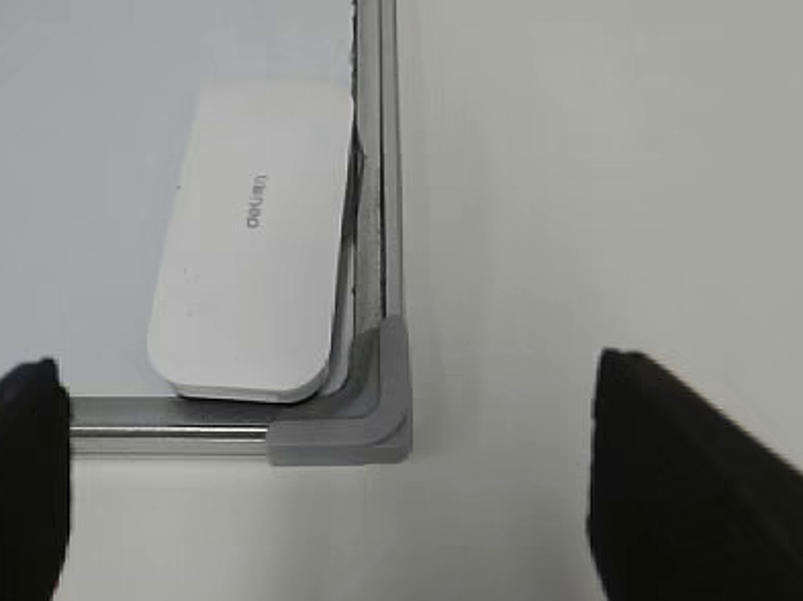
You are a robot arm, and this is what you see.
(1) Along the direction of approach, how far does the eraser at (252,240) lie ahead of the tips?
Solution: 20.3 cm.
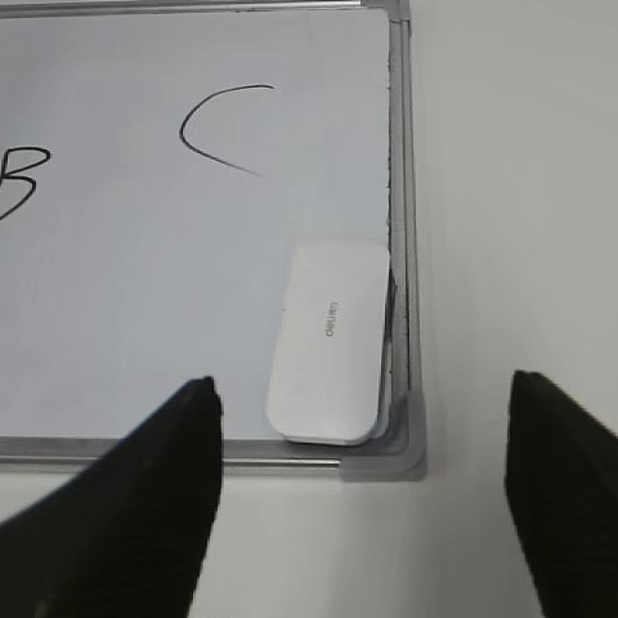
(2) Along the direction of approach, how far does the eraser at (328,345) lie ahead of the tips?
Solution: 20.2 cm.
